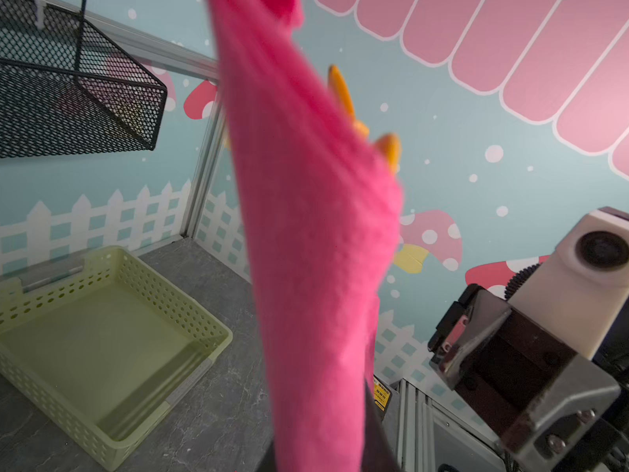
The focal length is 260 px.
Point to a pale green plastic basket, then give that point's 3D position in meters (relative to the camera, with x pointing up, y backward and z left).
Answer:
[111, 347], at (-0.176, -0.475, 0.344)

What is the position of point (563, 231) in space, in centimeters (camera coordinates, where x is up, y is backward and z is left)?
(0.9, -48.1, -48.4)

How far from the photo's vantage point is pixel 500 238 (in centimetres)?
52.5

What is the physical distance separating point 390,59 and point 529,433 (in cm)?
58.8

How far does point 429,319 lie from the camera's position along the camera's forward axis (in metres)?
0.632

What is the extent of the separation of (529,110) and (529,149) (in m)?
0.064

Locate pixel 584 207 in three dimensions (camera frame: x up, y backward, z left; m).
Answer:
(0.050, -0.459, -0.503)

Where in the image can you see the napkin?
(315,244)

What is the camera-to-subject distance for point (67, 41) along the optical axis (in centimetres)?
34.3

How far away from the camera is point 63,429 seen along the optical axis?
1.212 ft

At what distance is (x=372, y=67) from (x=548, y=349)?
1.760 feet

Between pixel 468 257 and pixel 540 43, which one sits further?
pixel 468 257

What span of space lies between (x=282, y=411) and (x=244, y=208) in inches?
1.87

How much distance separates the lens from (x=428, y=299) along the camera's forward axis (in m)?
0.618

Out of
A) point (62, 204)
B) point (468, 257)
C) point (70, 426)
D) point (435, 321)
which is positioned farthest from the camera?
point (435, 321)

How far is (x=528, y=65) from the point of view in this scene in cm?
43.0

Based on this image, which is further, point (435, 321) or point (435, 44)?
point (435, 321)

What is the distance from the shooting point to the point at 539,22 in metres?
0.409

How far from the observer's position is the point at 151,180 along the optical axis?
61.5cm
